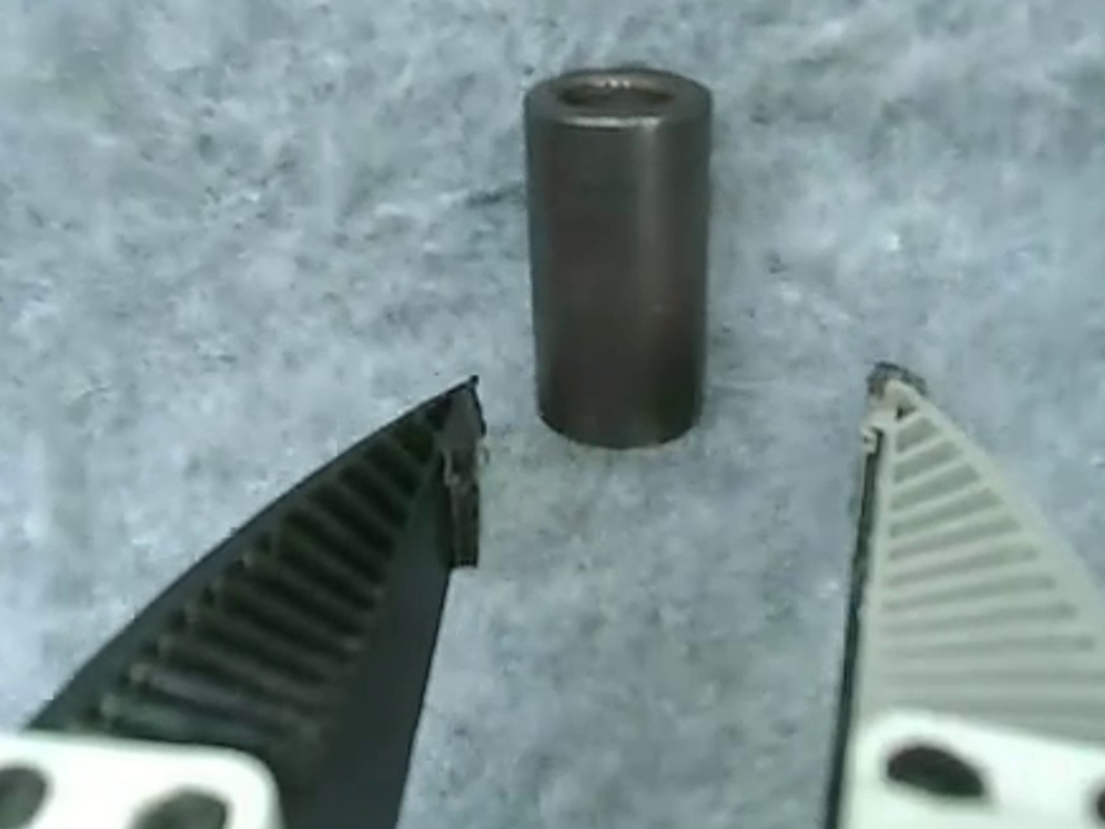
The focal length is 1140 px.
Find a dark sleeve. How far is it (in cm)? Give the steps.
Pixel: (619, 257)
Edges: (618, 69), (618, 447)
Size in pixels = 447 − 69 = 378 px
Actual size ≈ 3.8 cm
Distance = focal length × actual size / size in pixels = 1140 × 3.8 / 378 = 11.5 cm
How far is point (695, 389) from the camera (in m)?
0.12
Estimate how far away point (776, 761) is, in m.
0.15
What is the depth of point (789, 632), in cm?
13.9
